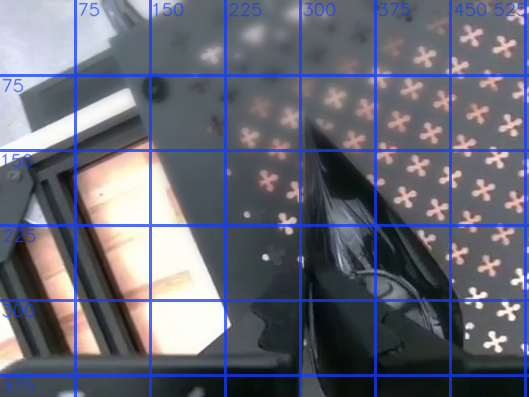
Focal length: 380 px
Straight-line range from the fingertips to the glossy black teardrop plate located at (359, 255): 2 centimetres.
